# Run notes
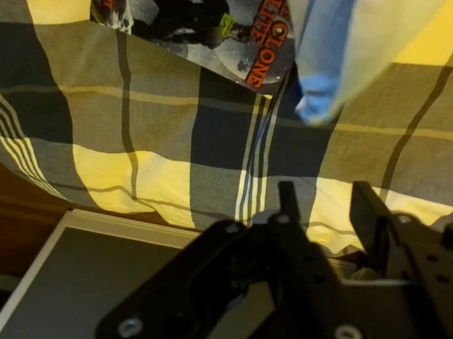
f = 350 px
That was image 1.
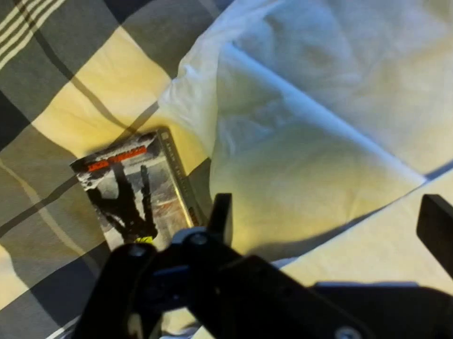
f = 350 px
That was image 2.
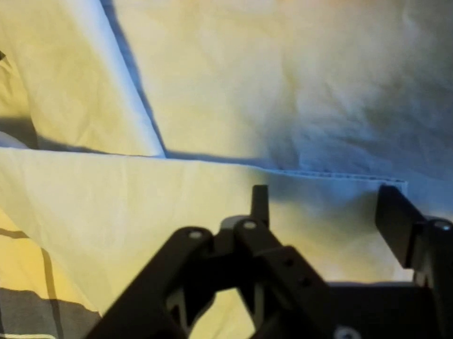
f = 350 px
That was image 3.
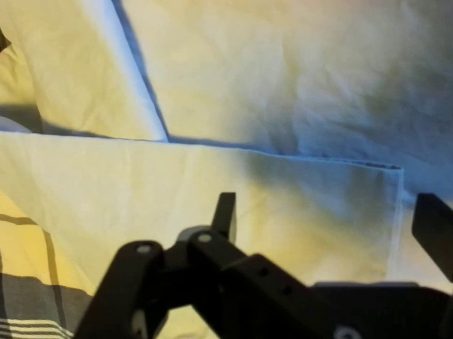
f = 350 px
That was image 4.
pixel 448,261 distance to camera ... 12.5 cm
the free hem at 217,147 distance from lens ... 21.1 cm
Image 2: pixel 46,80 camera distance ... 39.7 cm
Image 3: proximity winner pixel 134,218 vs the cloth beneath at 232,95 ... The cloth beneath at 232,95
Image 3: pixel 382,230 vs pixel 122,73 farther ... Pixel 122,73
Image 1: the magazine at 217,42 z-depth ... 30.7 cm
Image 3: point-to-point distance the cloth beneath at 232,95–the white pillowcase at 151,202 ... 8.3 cm
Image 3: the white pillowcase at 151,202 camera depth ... 21.8 cm
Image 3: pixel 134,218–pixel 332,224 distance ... 12.2 cm
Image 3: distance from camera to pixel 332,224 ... 18.6 cm
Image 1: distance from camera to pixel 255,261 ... 11.8 cm
